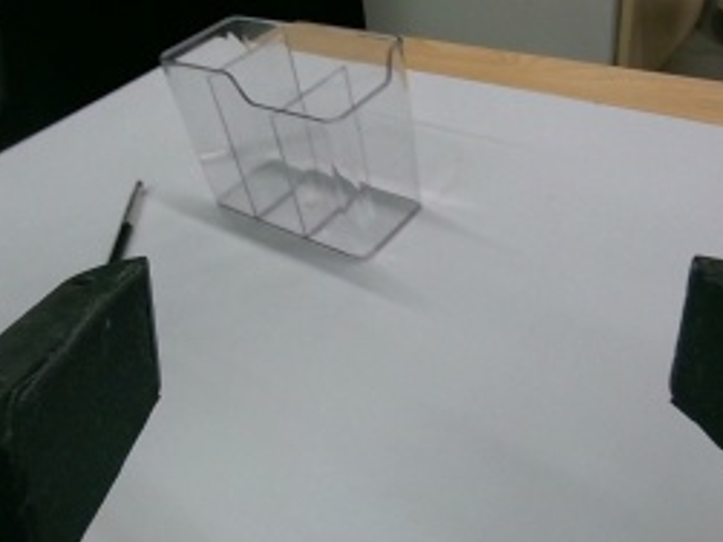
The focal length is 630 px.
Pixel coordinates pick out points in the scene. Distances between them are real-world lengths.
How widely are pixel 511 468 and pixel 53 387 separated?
0.663ft

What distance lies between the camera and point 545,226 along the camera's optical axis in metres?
0.334

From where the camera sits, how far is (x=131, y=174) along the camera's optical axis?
1.489 feet

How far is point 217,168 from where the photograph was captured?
37.3cm

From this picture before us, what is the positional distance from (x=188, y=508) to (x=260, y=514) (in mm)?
30

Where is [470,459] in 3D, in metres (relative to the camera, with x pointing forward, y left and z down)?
(0.241, -0.042, 0.072)

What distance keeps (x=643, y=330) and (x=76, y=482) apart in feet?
0.838

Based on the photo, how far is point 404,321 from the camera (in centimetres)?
30.1

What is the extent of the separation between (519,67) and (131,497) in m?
0.433

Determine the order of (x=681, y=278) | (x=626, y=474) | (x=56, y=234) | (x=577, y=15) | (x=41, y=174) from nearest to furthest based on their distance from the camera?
(x=626, y=474) → (x=681, y=278) → (x=56, y=234) → (x=41, y=174) → (x=577, y=15)

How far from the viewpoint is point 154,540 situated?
0.782ft

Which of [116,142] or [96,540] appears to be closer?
[96,540]

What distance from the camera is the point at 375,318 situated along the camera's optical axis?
1.000ft

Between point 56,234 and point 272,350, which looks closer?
point 272,350

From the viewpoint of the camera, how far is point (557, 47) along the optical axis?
1.504 m

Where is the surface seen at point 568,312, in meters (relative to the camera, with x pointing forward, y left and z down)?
(0.288, -0.095, 0.019)

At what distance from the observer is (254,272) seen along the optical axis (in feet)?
1.136

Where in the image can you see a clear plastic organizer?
(306, 142)
